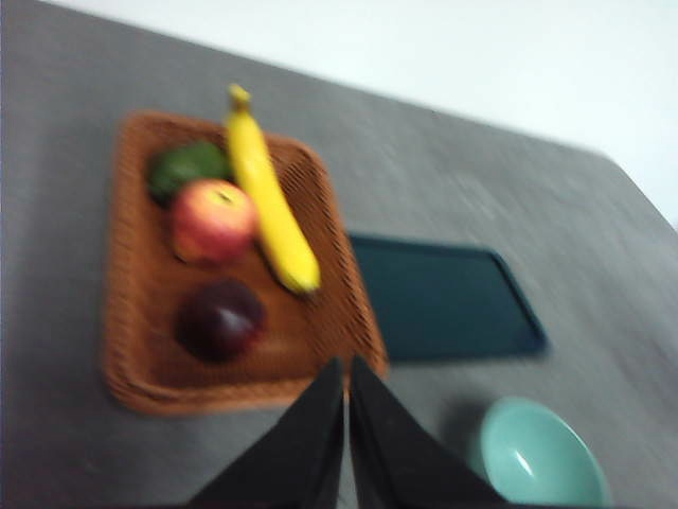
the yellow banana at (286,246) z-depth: 16.7 inches
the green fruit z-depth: 16.6 inches
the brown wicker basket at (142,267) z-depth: 14.3 inches
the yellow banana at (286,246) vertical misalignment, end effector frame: Down 2.8 inches
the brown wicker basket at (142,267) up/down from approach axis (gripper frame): Down 2.6 inches
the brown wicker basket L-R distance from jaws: Left 6.1 inches
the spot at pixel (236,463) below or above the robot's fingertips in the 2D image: Below
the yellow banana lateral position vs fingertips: Left 2.2 inches
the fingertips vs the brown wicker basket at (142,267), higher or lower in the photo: Lower
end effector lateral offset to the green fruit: Left 5.3 inches
